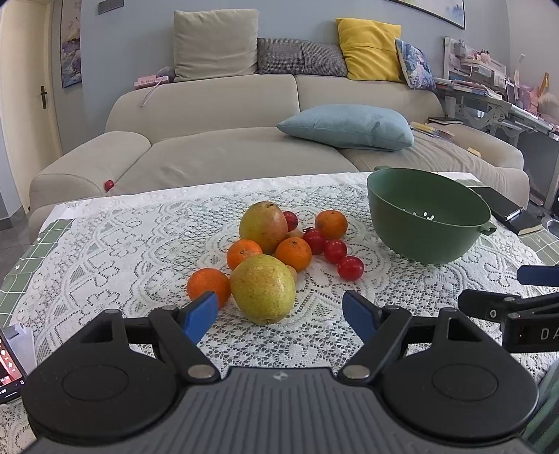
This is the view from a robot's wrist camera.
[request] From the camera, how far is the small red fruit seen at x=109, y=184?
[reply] 0.660 m
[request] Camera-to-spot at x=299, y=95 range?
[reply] 1.219 m
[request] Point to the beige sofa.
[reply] x=221, y=138
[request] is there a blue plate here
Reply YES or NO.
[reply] NO
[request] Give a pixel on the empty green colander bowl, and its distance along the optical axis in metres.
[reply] x=425, y=239, 0.281 m
